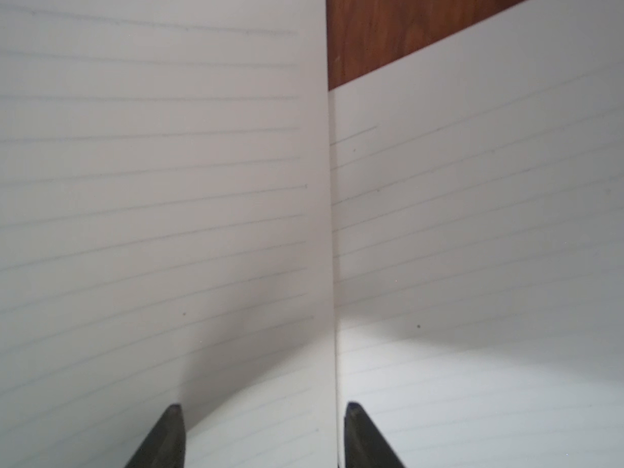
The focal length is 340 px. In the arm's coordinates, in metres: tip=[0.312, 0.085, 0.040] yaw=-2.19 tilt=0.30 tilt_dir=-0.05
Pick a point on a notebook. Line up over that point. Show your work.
Notebook: pixel (106, 225)
Where the gripper would land: (283, 383)
Error right in the picture ≈ -0.043 m
Error up in the picture ≈ 0.053 m
Picture right, in the arm's axes = (cos(yaw), sin(yaw)) = (cos(-2.19), sin(-2.19)) = (-0.580, -0.814)
Picture up, in the arm's axes = (-sin(yaw), cos(yaw)) = (0.814, -0.580)
Move = error right × picture right + error up × picture up = -0.043 × (-0.580, -0.814) + 0.053 × (0.814, -0.580) = (0.068, 0.004) m
Goal = tip + move = (0.312, 0.085) + (0.068, 0.004) = (0.380, 0.089) m
Distance to move = √(0.068² + 0.004²) = 0.068 m
Lined up to begin with (within 0.02 m)? 0.068 ≥ 0.02, so no
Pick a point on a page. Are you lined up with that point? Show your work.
Page: pixel (553, 156)
Where the gripper would land: (283, 383)
Error right in the picture ≈ 0.073 m
Error up in the picture ≈ 0.069 m
Picture right, in the arm's axes = (cos(yaw), sin(yaw)) = (cos(-2.19), sin(-2.19)) = (-0.580, -0.814)
Picture up, in the arm's axes = (-sin(yaw), cos(yaw)) = (0.814, -0.580)
Move = error right × picture right + error up × picture up = 0.073 × (-0.580, -0.814) + 0.069 × (0.814, -0.580) = (0.014, -0.099) m
Goal = tip + move = (0.312, 0.085) + (0.014, -0.099) = (0.326, -0.014) m
Distance to move = √(0.014² + (-0.099)²) = 0.100 m
Lined up (within 0.02 m)? 0.100 ≥ 0.02, so no
